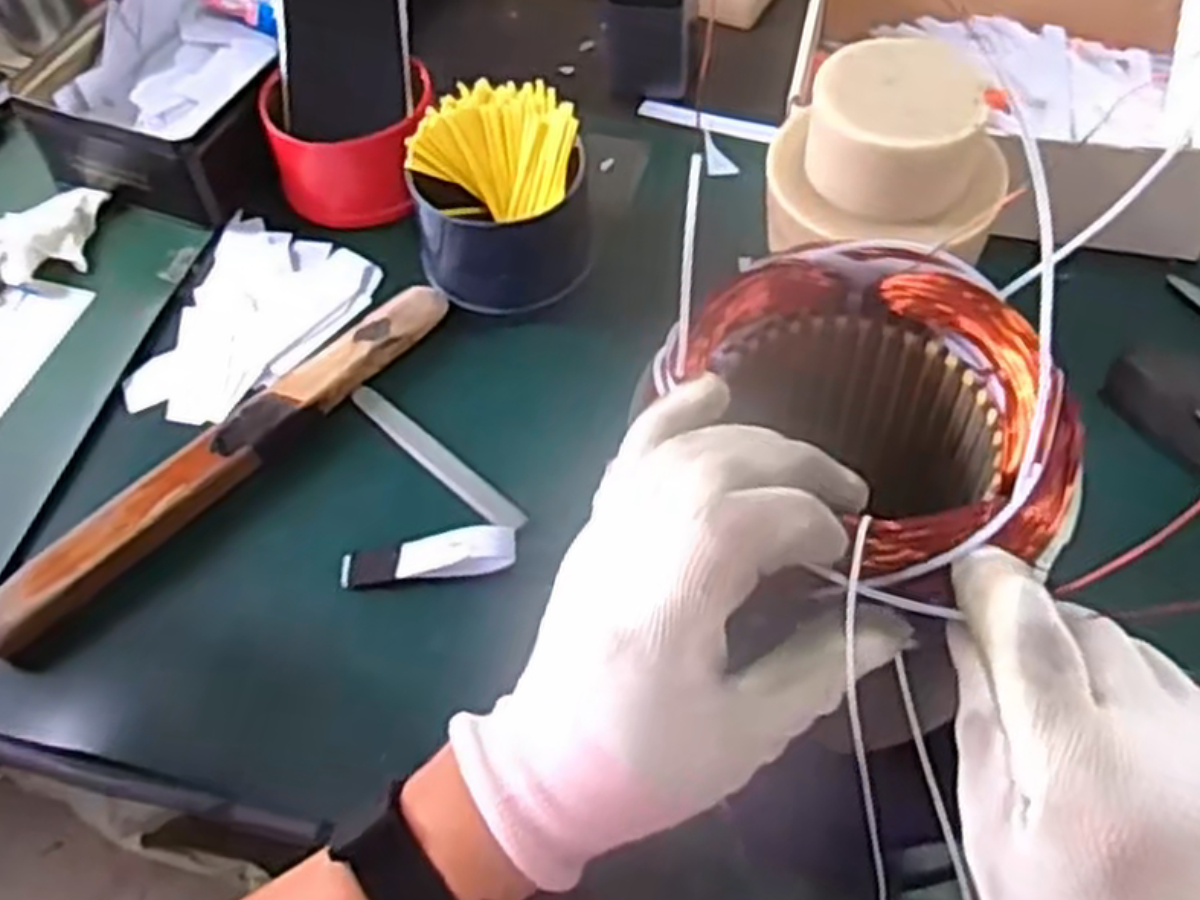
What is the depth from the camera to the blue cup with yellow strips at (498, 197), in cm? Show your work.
Edge pixels: (498, 82), (498, 318)
Physical size across the view ≈ 13.3 cm
Size in pixels = 318 - 82 = 236 px
Focal length ≈ 1110 px
Depth = focal length × physical size / size in pixels = 1110 × 13.3 / 236 = 62.6 cm
